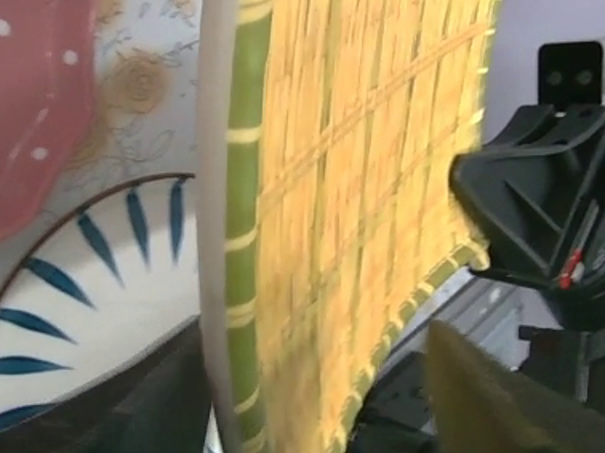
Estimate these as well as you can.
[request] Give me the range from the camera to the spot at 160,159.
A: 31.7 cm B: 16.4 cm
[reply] A
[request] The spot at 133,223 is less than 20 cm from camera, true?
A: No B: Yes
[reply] A
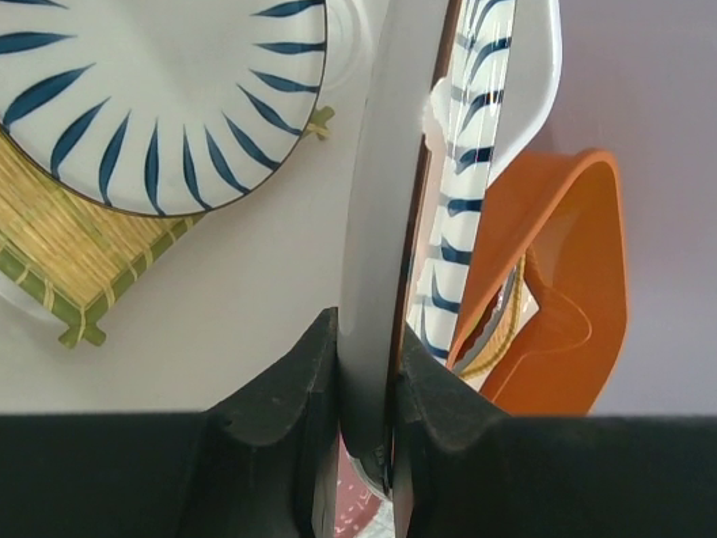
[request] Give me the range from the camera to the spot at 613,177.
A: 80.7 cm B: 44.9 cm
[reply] B
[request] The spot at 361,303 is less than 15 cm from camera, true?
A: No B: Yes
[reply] B
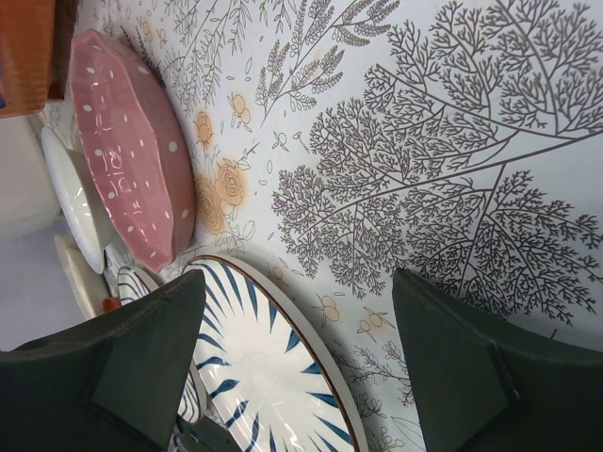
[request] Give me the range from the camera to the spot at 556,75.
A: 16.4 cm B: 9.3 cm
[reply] B
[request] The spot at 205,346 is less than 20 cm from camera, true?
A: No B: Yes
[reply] A
